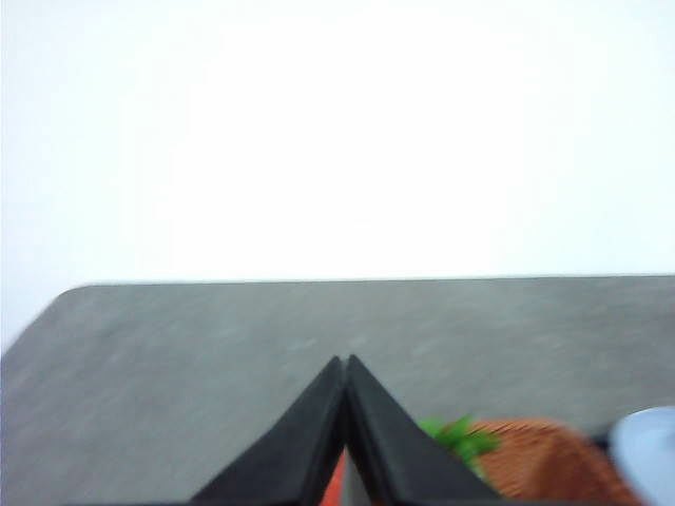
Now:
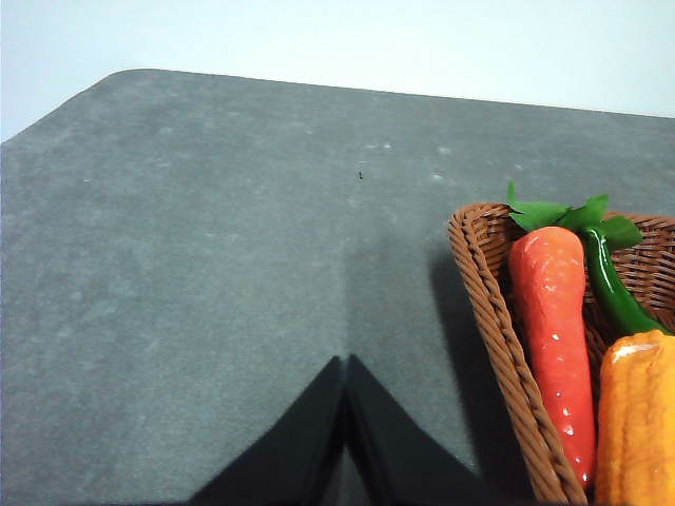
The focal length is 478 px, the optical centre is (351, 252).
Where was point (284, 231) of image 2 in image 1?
[221, 458]
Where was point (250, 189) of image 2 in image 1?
[190, 414]
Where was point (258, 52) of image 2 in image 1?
[193, 262]
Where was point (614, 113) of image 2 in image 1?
[493, 279]
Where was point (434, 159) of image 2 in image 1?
[347, 353]
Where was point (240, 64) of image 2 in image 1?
[178, 273]
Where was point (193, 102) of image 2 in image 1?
[136, 319]
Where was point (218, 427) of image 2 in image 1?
out of view
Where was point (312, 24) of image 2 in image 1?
[238, 238]
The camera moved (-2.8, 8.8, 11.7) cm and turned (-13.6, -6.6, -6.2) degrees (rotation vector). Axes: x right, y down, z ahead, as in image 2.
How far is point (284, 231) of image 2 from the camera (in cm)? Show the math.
In image 1: (221, 458)
Lens distortion: small
Without the rotation = (221, 458) rotated by (13.6, 6.6, 6.2) degrees = (272, 320)
Shift in y = 320 - 231 = 89 px
Pixels from centre = 320 - 252 = 68 px
Depth = (focal length * move down - pixels from centre * move ahead) / shift = (478 * 8.8 - 68 * 11.7) / 89 = (4206.4 - 795.6) / 89 = 3410.8 / 89 = 38.3 cm
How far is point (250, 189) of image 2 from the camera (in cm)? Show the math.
In image 1: (190, 414)
Lens distortion: small
Without the rotation = (190, 414) rotated by (13.6, 6.6, 6.2) degrees = (246, 278)
Shift in y = 278 - 189 = 89 px
Pixels from centre = 278 - 252 = 26 px
Depth = (focal length * move down - pixels from centre * move ahead) / shift = (478 * 8.8 - 26 * 11.7) / 89 = (4206.4 - 304.2) / 89 = 3902.2 / 89 = 43.8 cm
